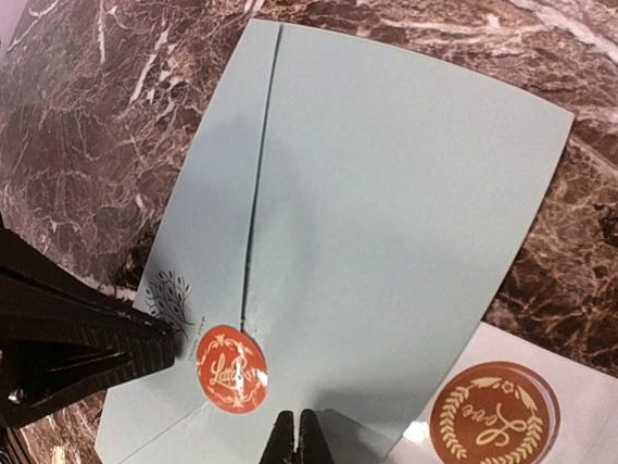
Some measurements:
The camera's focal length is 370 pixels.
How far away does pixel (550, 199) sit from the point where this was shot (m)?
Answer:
0.074 metres
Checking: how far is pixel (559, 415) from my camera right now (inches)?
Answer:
2.7 inches
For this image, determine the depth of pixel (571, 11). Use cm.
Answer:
7.1 centimetres
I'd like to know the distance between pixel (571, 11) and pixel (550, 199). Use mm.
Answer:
54 millimetres
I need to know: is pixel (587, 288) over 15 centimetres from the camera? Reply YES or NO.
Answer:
NO
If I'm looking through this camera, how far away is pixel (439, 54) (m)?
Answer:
0.089 metres
